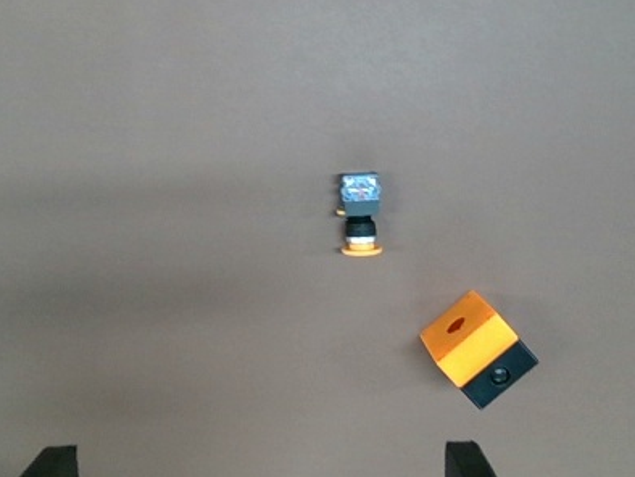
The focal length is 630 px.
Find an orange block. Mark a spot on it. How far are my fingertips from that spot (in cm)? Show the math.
Where the fingertips would meet: pixel (262, 455), depth ≈ 16.4 cm
Orange block: pixel (469, 337), depth ≈ 56.0 cm
Ahead = object depth - fingertip depth = 56.0 - 16.4 = 39.6 cm
Right of the fingertips ≈ 16.0 cm
Down from the fingertips ≈ 3.9 cm
Straight-line distance = sqrt(ahead^2 + right^2 + down^2) = sqrt(39.6^2 + 16.0^2 + 3.9^2) = 42.9 cm
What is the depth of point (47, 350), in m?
0.62
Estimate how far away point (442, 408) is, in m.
0.65
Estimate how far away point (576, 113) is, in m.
0.59
